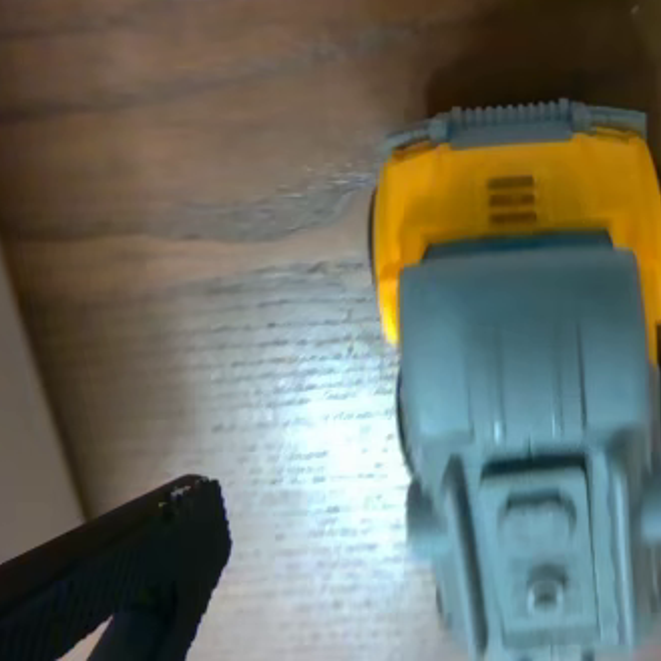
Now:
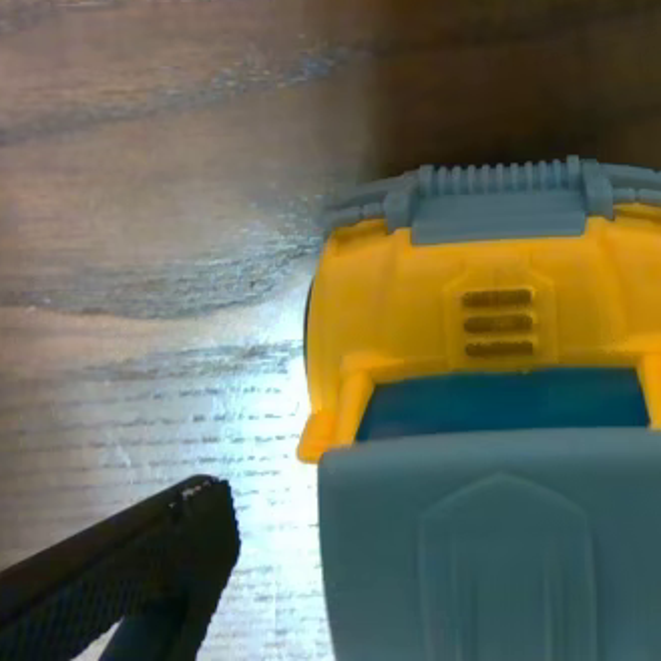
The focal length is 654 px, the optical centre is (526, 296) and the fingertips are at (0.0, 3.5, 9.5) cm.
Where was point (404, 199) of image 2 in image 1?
[443, 126]
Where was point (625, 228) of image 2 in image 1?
[600, 139]
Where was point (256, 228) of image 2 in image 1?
[320, 167]
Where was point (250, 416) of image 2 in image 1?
[312, 323]
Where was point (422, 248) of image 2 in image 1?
[459, 151]
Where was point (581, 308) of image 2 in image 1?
[569, 189]
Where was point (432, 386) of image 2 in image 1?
[467, 243]
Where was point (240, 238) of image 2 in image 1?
[308, 176]
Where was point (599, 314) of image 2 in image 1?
[581, 193]
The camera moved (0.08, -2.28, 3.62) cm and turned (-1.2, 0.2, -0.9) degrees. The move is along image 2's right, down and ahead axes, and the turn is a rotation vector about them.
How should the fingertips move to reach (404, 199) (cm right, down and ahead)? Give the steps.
In image 1: (443, 126)
Lens distortion: small
With the camera's turn undone = (443, 126) rotated by (1.2, -0.2, 0.9) degrees = (443, 110)
Parallax in y = 110 - 199 = -89 px
Pixels from centre = 110 - 296 = -186 px
Depth = (focal length × move down - pixels from centre × move ahead) / parallax = (654 × (-2.28) - (-186) × 3.62) / (-89) = (-1491.12 - (-673.32)) / (-89) = -817.8 / (-89) = 9.2 cm
Right of the camera = (x - centre x) × depth / focal length = (404 - 526) × 9.2 / 654 = -1.7 cm
Down from the camera = (y - centre y) × depth / focal length = (199 - 296) × 9.2 / 654 = -1.4 cm
Offset = (right, down, depth) - fingertips = (-1.7, -1.4, 9.2) - (0.0, 3.5, 9.5) = (-1.7, -4.9, -0.3) cm
Is that point where the fingertips would close? no
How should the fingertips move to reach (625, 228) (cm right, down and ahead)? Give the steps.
In image 1: (600, 139)
Lens distortion: small
With the camera's turn undone = (600, 139) rotated by (1.2, -0.2, 0.9) degrees = (601, 126)
Parallax in y = 126 - 228 = -102 px
Pixels from centre = 126 - 296 = -170 px
Depth = (focal length × move down - pixels from centre × move ahead) / parallax = (654 × (-2.28) - (-170) × 3.62) / (-102) = (-1491.12 - (-615.4)) / (-102) = -875.72 / (-102) = 8.6 cm
Right of the camera = (x - centre x) × depth / focal length = (625 - 526) × 8.6 / 654 = 1.3 cm
Down from the camera = (y - centre y) × depth / focal length = (228 - 296) × 8.6 / 654 = -0.9 cm
Offset = (right, down, depth) - fingertips = (1.3, -0.9, 8.6) - (0.0, 3.5, 9.5) = (1.3, -4.4, -0.9) cm
Is that point where the fingertips would close? no
